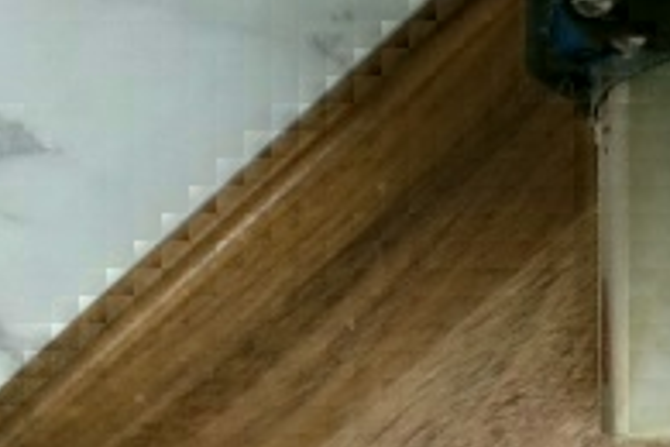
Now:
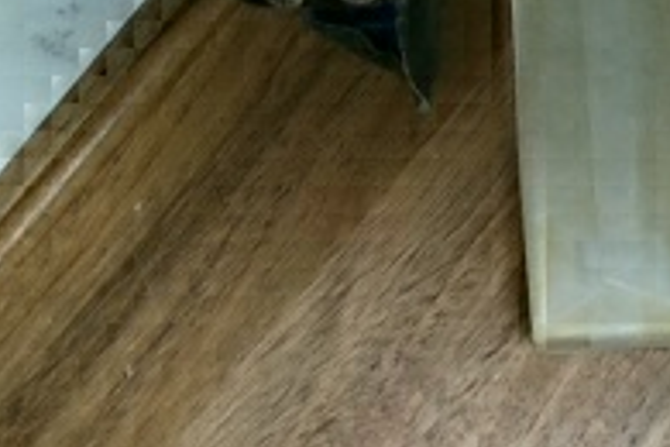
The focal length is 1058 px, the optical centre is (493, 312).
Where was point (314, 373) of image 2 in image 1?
[511, 350]
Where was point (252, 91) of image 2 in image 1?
[493, 97]
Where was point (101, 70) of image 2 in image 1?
[374, 65]
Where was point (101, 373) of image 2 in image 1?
[326, 324]
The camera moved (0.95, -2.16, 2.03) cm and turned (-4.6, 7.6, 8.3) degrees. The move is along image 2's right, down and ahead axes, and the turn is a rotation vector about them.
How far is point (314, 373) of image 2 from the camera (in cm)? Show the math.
In image 1: (511, 350)
Lens distortion: small
Without the rotation = (511, 350) rotated by (4.6, -7.6, -8.3) degrees = (370, 272)
Disparity in y = 272 - 373 = -101 px
Pixels from centre = 272 - 312 = -40 px
Depth = (focal length * move down - pixels from centre * move ahead) / disparity = (1058 * (-2.16) - (-40) * 2.03) / (-101) = (-2285.28 - (-81.2)) / (-101) = -2204.08 / (-101) = 21.8 cm
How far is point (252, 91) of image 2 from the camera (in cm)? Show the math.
In image 1: (493, 97)
Lens distortion: small
Without the rotation = (493, 97) rotated by (4.6, -7.6, -8.3) degrees = (312, 17)
Disparity in y = 17 - 91 = -74 px
Pixels from centre = 17 - 312 = -295 px
Depth = (focal length * move down - pixels from centre * move ahead) / disparity = (1058 * (-2.16) - (-295) * 2.03) / (-74) = (-2285.28 - (-598.85)) / (-74) = -1686.43 / (-74) = 22.8 cm
